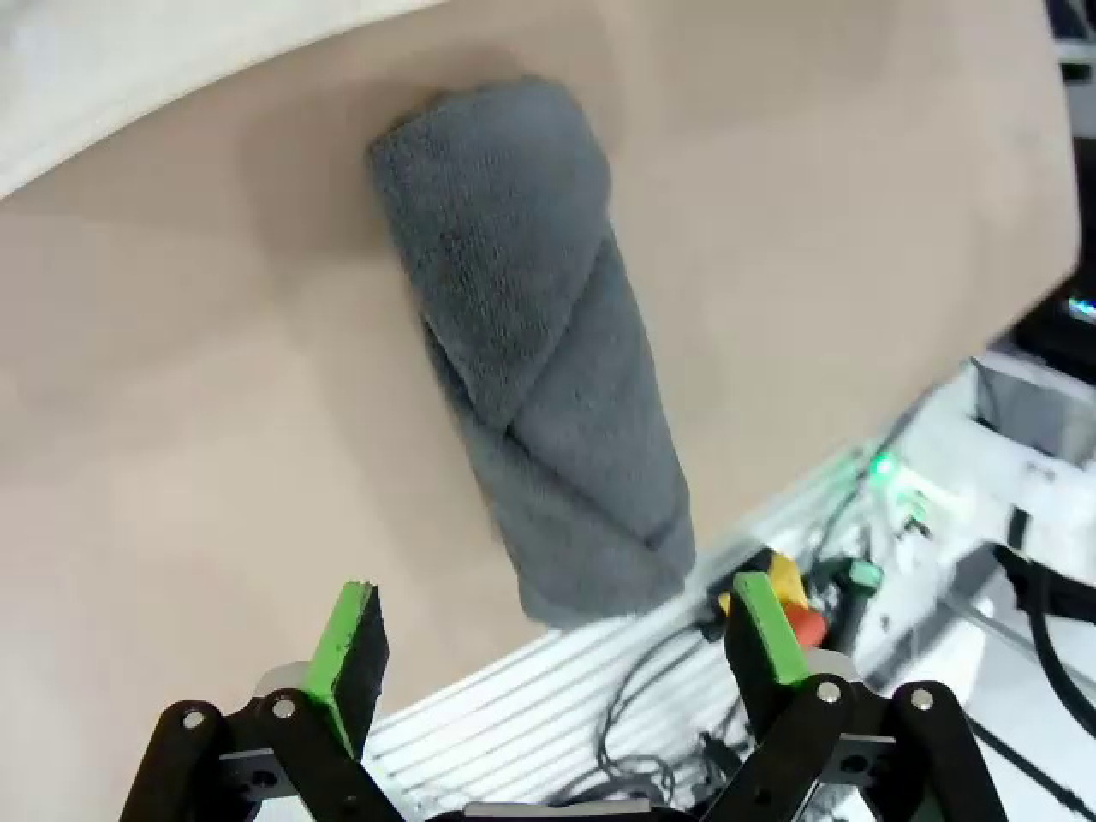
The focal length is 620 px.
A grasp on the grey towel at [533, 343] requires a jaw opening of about 7.6 cm.
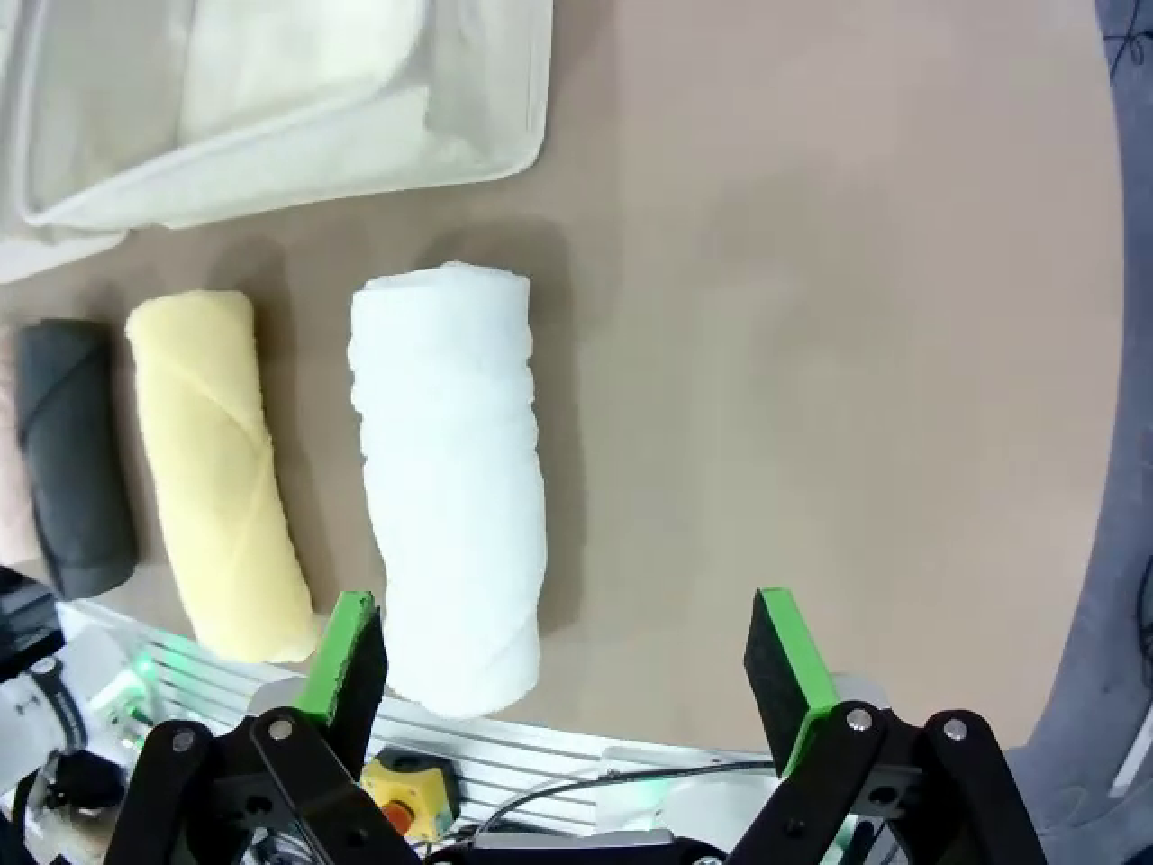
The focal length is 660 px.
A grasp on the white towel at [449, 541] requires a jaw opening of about 8.2 cm.
